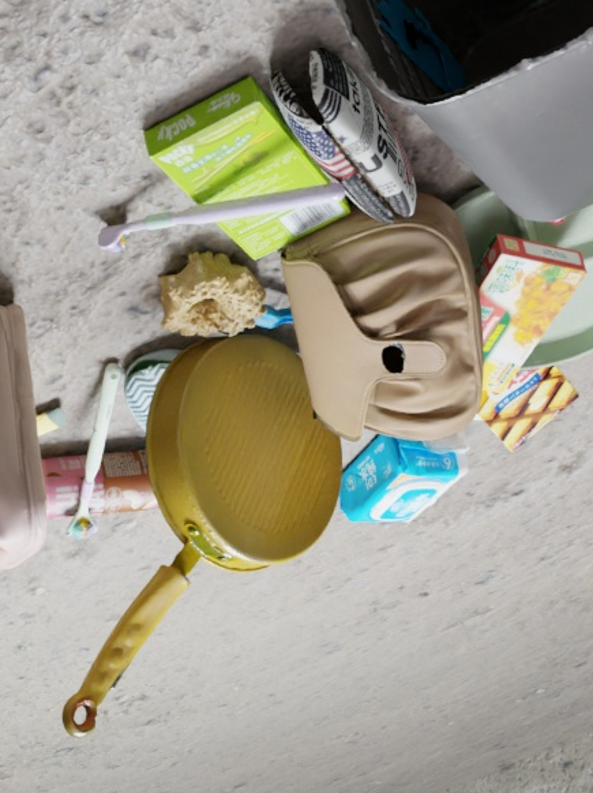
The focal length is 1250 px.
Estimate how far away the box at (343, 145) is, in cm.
85.0
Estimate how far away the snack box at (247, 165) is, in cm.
87.8
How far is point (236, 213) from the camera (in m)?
0.853
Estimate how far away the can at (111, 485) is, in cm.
117.7
